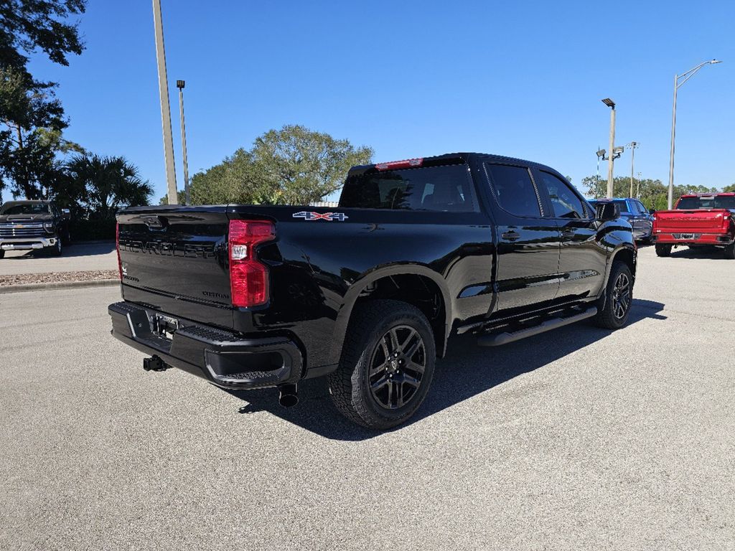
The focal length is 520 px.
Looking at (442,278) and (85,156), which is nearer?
(442,278)

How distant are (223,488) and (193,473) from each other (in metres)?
0.27

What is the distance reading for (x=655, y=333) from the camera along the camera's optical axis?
19.8 feet

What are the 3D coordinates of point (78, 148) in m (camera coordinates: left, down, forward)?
(20.71, -9.08, 37.47)

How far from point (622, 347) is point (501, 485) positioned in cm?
337

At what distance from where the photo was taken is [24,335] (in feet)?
20.1

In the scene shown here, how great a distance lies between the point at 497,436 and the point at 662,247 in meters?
15.4

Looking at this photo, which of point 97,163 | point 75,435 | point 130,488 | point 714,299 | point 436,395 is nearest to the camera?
point 130,488

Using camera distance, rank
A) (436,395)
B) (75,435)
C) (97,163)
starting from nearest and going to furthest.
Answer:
(75,435) < (436,395) < (97,163)

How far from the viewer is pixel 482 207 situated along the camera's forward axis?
4.22 metres

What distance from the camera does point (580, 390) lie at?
416 cm

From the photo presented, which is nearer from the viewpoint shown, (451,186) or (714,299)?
(451,186)

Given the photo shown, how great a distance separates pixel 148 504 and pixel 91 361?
2.89 m

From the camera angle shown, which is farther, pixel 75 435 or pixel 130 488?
pixel 75 435

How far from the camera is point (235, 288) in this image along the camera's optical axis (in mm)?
2777

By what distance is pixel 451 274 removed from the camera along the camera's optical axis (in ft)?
12.5

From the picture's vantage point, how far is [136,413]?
3.75m

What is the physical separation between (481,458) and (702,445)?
138 cm

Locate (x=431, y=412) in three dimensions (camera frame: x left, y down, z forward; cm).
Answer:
(-46, 98, 374)

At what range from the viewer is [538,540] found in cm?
229

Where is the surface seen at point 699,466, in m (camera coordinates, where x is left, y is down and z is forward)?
(-1.85, 1.07, 2.92)

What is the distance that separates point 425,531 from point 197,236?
195cm

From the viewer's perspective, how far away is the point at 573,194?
5516 millimetres
